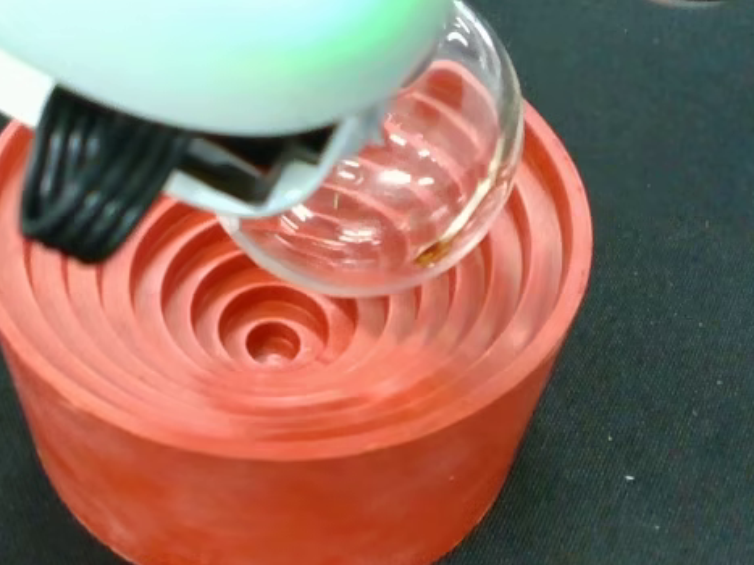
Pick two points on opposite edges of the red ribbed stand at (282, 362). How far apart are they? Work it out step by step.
Actual size ≈ 7.7 cm
Endpoints: (12, 372), (556, 353)
Size in pixels = √((556 - 12)² + (372 - 353)²) = 544 px
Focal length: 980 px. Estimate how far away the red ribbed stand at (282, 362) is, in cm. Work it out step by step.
Depth = focal length · actual size / size in pixels = 980 · 7.7 / 544 = 13.9 cm
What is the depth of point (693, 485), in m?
0.18
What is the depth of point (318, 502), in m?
0.14
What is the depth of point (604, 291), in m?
0.20
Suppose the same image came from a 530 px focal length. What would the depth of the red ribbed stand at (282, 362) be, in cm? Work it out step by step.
Depth = focal length · actual size / size in pixels = 530 · 7.7 / 544 = 7.5 cm
